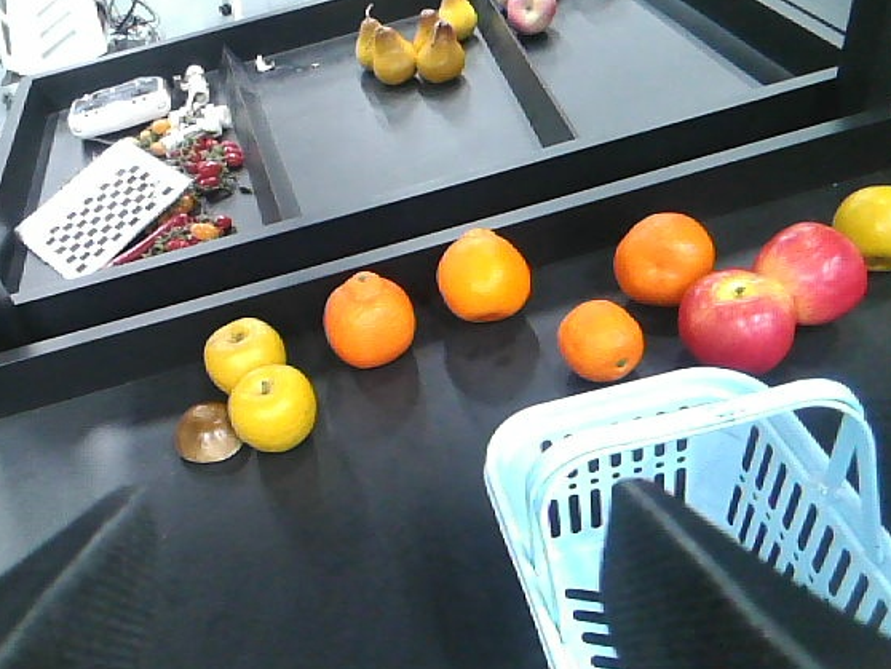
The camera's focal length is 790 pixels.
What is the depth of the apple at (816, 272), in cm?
66.8
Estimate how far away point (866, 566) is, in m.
0.43
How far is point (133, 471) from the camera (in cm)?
75.3
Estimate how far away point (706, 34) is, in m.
1.19
